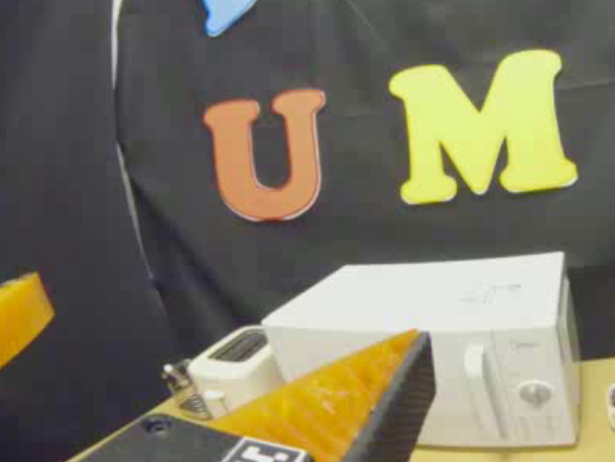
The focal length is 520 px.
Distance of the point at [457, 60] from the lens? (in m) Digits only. 0.984
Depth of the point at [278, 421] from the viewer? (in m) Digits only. 0.115
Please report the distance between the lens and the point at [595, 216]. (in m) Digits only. 0.892
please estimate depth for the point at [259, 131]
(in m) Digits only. 1.222
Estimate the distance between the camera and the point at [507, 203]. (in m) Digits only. 0.982
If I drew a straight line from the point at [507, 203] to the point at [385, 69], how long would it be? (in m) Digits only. 0.419
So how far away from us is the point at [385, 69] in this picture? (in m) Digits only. 1.046
